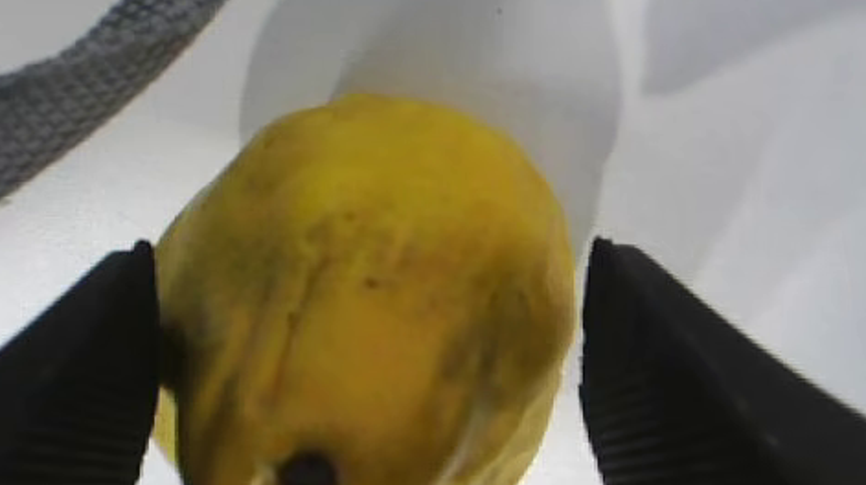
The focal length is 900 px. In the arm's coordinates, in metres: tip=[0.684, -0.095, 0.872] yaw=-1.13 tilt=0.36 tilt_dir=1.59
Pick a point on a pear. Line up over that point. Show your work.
Pear: at (370, 338)
Going straight down, the gripper lands at: (365, 308)
Offset right in the picture ≈ 0.005 m
Offset up in the picture ≈ 0.004 m
Picture right, in the arm's axes = (cos(yaw), sin(yaw)) = (cos(-1.13), sin(-1.13)) = (0.427, -0.904)
Picture up, in the arm's axes = (-sin(yaw), cos(yaw)) = (0.904, 0.427)
Move = offset right × picture right + offset up × picture up = 0.005 × (0.427, -0.904) + 0.004 × (0.904, 0.427) = (0.006, -0.003) m
Target = tip + move = (0.684, -0.095) + (0.006, -0.003) = (0.690, -0.098) m
Distance to move = √(0.006² + (-0.003)²) = 0.007 m
Lined up to begin with (within 0.02 m)? 0.007 < 0.02, so yes
